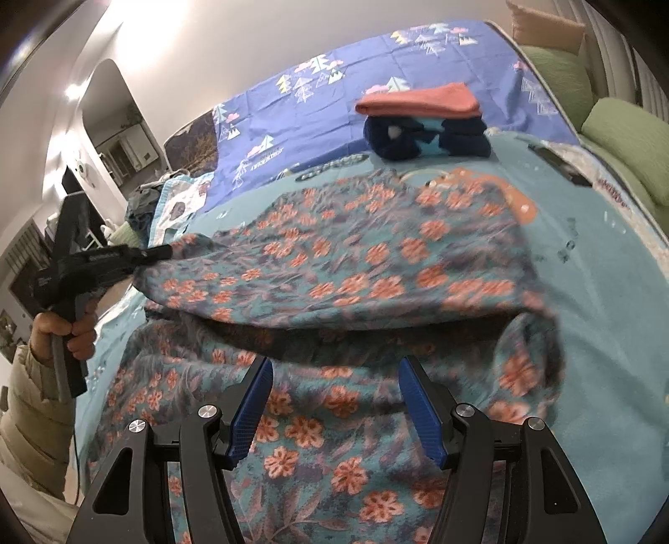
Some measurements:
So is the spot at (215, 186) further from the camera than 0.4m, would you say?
yes
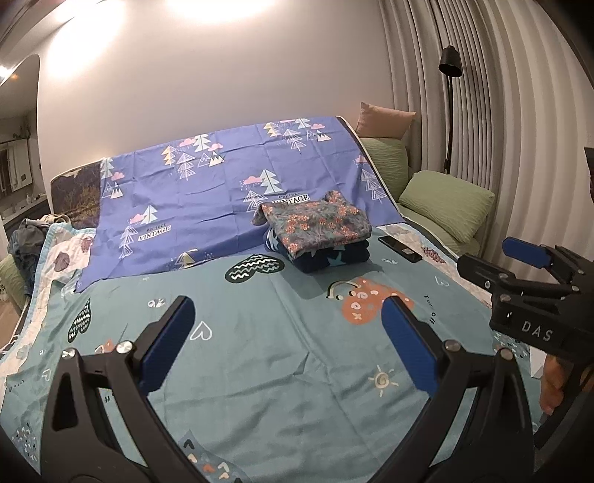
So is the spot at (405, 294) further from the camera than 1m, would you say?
no
